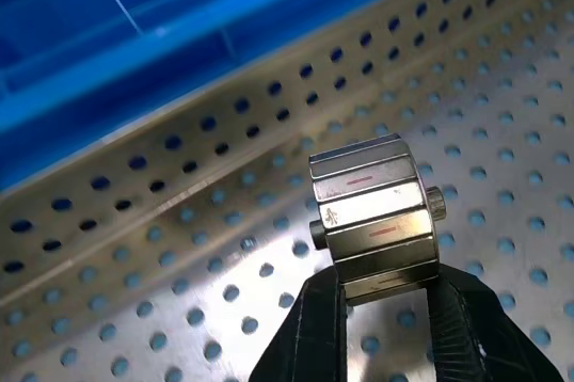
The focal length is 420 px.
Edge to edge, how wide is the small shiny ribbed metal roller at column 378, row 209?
3.1 centimetres
